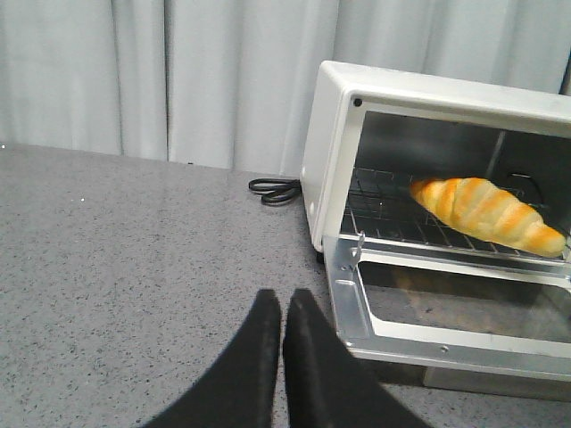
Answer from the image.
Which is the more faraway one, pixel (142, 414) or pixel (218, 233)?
Pixel (218, 233).
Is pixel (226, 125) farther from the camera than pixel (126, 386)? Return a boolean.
True
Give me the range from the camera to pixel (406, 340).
Roughly 13.6 inches.
